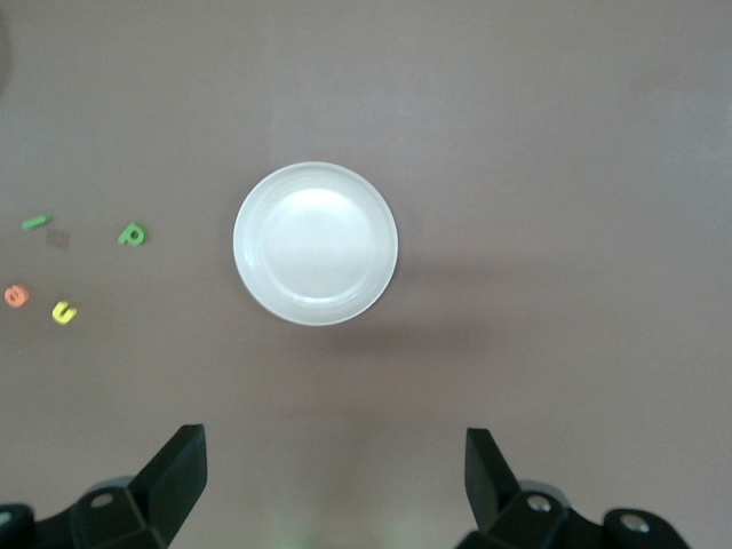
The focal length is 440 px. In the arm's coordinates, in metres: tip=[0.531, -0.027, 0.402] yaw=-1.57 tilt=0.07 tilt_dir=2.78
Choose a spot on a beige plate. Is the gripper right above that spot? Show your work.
Beige plate: pixel (315, 243)
Spot straight below the gripper: (365, 264)
Error right in the picture ~ -0.063 m
Error up in the picture ~ 0.028 m
Picture right, in the arm's axes = (cos(yaw), sin(yaw)) = (cos(-1.57), sin(-1.57)) = (0.001, -1.000)
Picture up, in the arm's axes = (-sin(yaw), cos(yaw)) = (1.000, 0.001)
Move = error right * picture right + error up * picture up = -0.063 * (0.001, -1.000) + 0.028 * (1.000, 0.001) = (0.028, 0.063) m
Goal = tip + move = (0.531, -0.027) + (0.028, 0.063) = (0.559, 0.036) m
Distance to move = sqrt(0.028**2 + 0.063**2) = 0.069 m
Lined up (within 0.02 m)? 0.069 >= 0.02, so no
